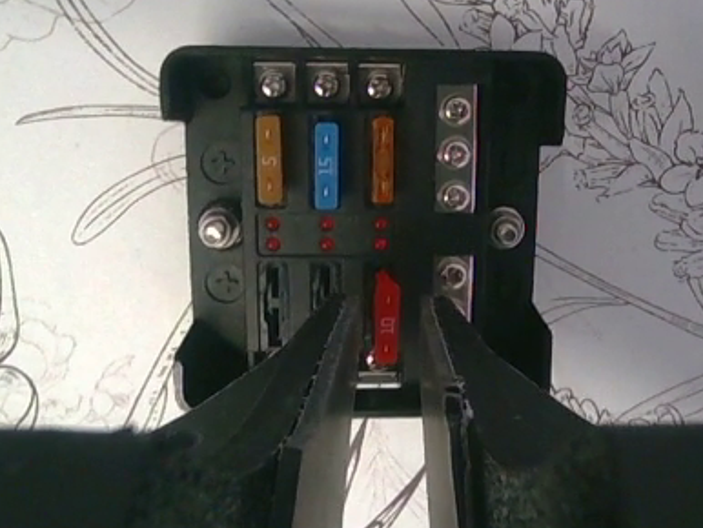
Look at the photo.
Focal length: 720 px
A straight line from the spot at pixel (485,20) to the fuse box at pixel (363,221) would be 0.063 m long.
The picture puts the spot at pixel (183,166) at a depth of 0.190 m.
The direct distance between the spot at pixel (612,379) and the spot at pixel (268,168) works out to 0.117 m.
